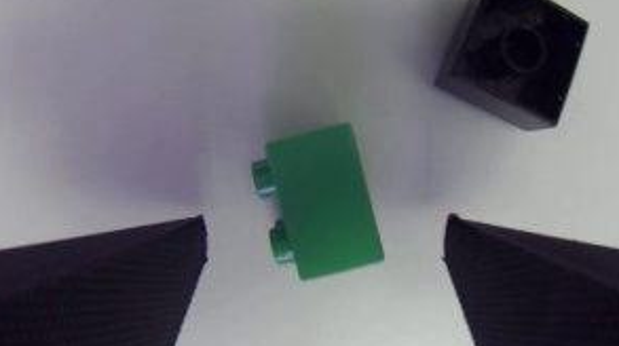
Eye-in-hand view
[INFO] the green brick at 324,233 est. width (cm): 1.8
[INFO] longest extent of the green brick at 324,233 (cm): 3.1
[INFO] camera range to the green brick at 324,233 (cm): 10.0
